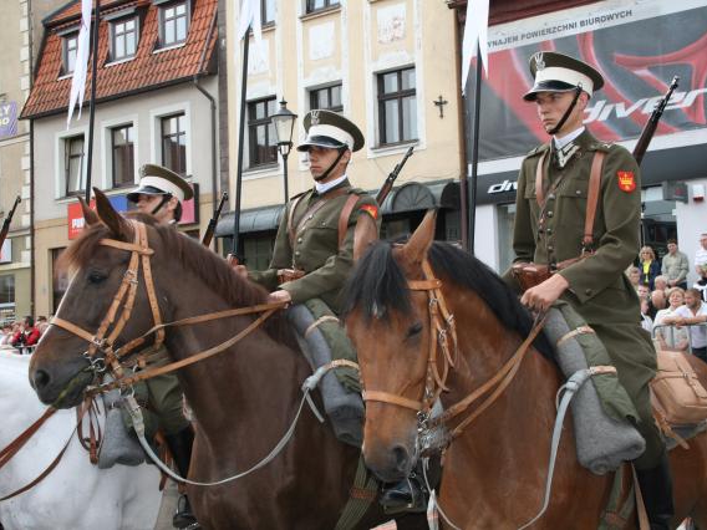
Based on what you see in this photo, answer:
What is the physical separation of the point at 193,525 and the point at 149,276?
1.84m

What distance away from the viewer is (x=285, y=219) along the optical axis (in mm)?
6709

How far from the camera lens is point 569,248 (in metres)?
5.10

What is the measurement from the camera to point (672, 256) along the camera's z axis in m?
16.2

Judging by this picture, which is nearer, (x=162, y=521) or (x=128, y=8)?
(x=162, y=521)

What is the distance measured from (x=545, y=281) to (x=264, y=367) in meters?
1.75

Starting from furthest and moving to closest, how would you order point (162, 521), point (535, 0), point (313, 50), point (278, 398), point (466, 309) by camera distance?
point (313, 50) → point (535, 0) → point (162, 521) → point (278, 398) → point (466, 309)

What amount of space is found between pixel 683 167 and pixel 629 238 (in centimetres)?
1426

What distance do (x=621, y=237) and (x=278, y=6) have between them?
21.1 m

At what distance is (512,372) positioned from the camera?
4551 millimetres

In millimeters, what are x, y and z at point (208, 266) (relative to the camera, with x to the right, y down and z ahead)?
(-798, 10, 5597)

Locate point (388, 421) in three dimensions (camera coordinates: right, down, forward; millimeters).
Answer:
(138, 606, 3958)

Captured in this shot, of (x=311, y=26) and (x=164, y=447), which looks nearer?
(x=164, y=447)

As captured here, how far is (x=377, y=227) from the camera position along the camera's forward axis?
506cm

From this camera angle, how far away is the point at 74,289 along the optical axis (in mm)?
5072

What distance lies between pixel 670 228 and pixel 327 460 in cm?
1419

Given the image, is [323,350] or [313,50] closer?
[323,350]

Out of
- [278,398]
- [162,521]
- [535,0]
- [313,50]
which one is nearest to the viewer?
[278,398]

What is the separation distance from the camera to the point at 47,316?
91.9 ft

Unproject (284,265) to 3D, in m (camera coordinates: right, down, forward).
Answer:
(-0.46, 0.00, 6.77)

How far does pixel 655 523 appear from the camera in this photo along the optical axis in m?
4.97

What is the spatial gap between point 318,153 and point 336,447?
1912 millimetres

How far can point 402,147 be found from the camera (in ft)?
73.0
